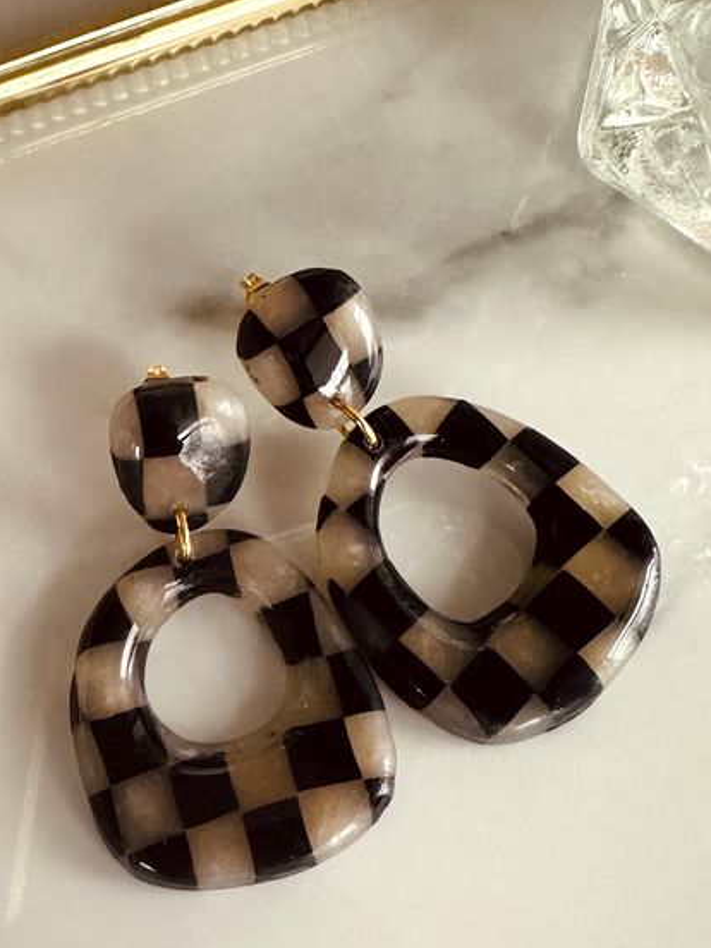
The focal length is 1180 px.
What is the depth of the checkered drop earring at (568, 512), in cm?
13.5
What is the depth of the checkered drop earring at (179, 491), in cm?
13.2
